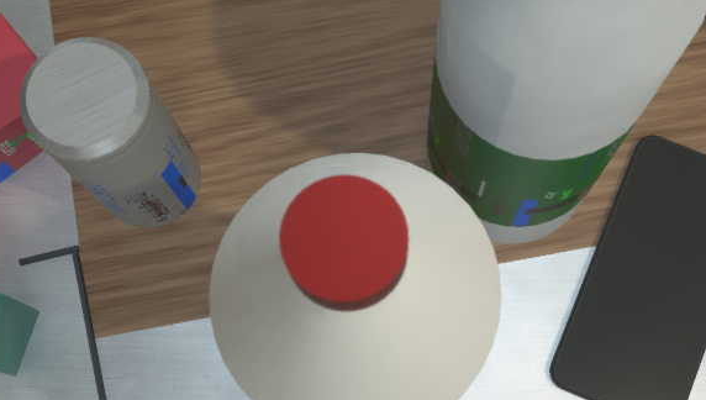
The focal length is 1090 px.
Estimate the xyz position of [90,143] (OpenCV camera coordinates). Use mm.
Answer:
(-106, -23, 448)

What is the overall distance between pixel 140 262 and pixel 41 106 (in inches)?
5.51

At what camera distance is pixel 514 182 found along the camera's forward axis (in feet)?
1.488

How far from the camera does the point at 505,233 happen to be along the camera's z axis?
546 millimetres

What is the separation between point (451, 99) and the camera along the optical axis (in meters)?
0.419

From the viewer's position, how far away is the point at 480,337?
31.6cm

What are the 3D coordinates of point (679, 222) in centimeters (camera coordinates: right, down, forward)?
(16.9, 1.2, 55.9)

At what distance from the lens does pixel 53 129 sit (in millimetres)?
450

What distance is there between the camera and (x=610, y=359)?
0.543 m

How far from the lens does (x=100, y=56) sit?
1.499ft

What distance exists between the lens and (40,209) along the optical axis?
0.582 metres

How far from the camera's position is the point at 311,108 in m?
0.590

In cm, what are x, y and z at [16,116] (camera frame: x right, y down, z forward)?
(-16.3, -4.0, 54.1)
